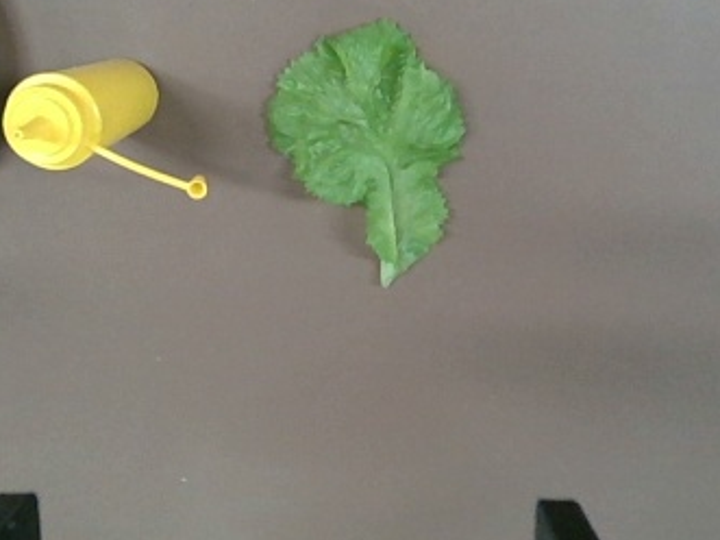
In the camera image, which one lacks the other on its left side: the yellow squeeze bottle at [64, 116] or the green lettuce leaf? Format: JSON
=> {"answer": "the yellow squeeze bottle"}
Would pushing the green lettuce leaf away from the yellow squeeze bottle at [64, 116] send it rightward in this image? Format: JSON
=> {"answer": "yes"}
